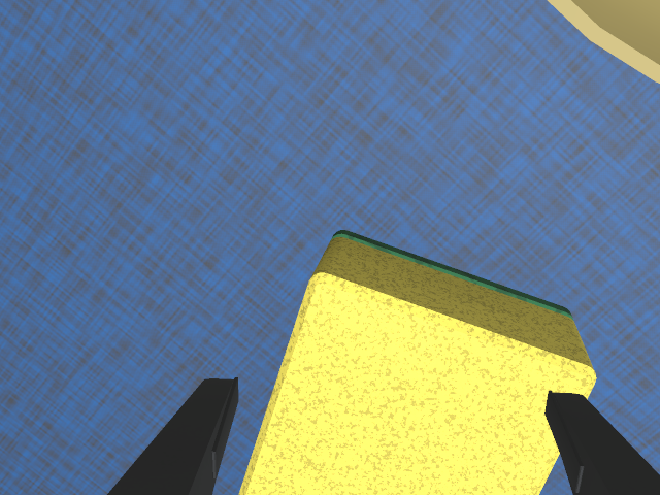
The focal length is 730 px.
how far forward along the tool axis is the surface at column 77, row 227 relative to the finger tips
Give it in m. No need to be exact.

around 0.07 m

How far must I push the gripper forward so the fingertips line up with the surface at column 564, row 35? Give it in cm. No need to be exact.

around 6 cm

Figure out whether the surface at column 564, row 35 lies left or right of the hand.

right

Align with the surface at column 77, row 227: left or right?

left

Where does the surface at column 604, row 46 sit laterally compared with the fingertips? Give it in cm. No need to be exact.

right 4 cm

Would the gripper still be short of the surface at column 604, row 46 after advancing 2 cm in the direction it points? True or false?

false

